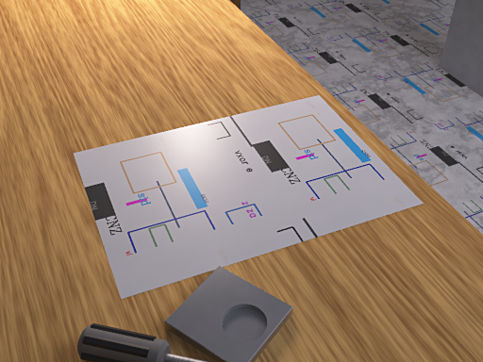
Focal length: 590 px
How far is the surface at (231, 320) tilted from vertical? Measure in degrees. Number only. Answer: 90
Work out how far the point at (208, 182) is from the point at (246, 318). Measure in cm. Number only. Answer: 17.2
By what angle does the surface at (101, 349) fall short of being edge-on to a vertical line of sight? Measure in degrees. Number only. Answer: 37
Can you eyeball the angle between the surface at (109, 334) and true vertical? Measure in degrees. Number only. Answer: 83
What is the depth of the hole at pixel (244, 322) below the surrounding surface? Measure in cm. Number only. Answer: 0.4
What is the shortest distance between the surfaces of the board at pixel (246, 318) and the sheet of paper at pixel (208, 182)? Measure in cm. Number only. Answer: 0.4
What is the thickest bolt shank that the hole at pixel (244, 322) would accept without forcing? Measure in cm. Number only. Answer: 3.5
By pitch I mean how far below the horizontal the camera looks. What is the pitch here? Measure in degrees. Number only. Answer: 41
